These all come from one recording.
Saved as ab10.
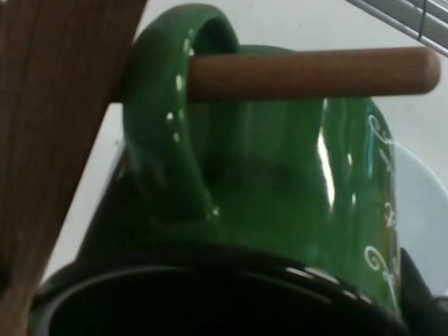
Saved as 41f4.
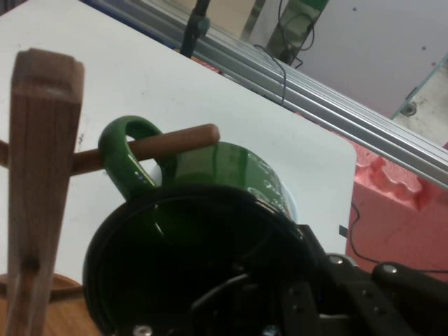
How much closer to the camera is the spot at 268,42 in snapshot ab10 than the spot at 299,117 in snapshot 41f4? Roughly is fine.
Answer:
0.13 m
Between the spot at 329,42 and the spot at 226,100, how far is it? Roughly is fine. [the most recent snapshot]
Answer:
about 0.48 m
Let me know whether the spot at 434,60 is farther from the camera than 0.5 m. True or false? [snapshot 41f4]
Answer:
true
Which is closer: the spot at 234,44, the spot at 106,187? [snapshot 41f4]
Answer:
the spot at 106,187
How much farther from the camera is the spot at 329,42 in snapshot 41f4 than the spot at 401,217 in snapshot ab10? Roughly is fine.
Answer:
0.59 m
